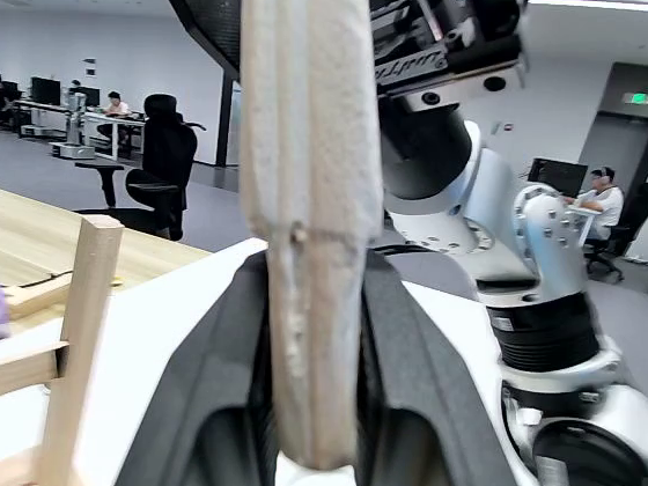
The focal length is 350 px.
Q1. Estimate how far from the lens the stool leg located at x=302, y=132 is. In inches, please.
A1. 2.5in, roughly.

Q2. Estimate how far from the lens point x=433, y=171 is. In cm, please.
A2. Looks like 19.7cm.

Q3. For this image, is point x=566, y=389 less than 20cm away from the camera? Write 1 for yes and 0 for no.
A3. 0

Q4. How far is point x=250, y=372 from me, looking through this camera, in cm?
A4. 5.6cm.

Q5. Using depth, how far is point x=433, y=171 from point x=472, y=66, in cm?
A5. About 6.4cm apart.

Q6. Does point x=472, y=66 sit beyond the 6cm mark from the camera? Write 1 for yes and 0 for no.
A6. 1

